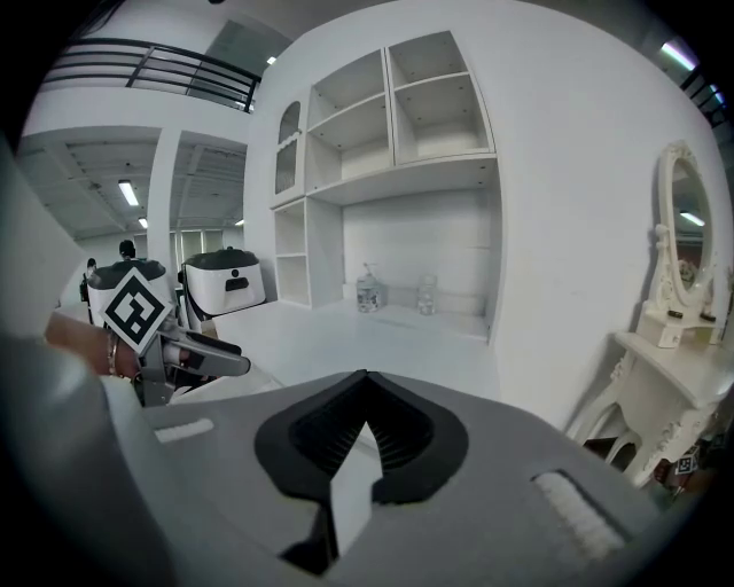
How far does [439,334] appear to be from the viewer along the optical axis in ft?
1.65

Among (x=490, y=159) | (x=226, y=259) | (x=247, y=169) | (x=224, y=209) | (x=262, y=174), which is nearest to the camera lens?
(x=490, y=159)

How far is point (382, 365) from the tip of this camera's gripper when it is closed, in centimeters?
29.8

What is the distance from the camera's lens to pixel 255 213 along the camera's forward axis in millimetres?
1327

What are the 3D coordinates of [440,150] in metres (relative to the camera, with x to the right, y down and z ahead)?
(0.291, -0.557, 0.556)

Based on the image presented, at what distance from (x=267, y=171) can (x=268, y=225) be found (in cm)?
46.8

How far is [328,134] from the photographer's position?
2.035 ft

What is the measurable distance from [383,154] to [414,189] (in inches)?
10.59

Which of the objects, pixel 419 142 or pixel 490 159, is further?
pixel 419 142

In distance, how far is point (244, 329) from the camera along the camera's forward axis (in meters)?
0.54

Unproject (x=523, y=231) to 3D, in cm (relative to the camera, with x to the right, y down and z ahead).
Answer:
(41.0, -15.4, 35.5)

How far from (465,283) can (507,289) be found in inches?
8.03

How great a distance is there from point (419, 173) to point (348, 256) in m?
0.54

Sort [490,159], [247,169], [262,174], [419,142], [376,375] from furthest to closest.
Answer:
[247,169], [262,174], [419,142], [490,159], [376,375]

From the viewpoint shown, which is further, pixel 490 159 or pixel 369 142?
pixel 369 142

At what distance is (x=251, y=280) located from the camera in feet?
3.50

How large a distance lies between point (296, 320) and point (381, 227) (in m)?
0.55

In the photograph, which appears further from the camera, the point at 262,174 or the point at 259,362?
the point at 262,174

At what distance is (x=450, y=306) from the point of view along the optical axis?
2.157ft

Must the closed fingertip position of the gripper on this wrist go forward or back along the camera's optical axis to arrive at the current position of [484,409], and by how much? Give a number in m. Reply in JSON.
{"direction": "back", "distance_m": 0.048}

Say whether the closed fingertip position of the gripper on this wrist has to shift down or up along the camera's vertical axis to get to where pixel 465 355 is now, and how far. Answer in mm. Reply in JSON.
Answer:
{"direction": "down", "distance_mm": 115}

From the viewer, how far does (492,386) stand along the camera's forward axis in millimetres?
271

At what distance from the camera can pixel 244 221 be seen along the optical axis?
146.9 centimetres

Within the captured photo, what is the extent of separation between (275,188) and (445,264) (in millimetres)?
872

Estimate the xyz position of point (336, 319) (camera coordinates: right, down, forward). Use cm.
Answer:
(-12.2, 11.6, 64.7)

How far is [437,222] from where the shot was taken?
0.64m

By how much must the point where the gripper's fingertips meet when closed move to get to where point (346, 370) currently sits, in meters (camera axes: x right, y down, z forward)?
(-0.041, 0.128, 0.252)
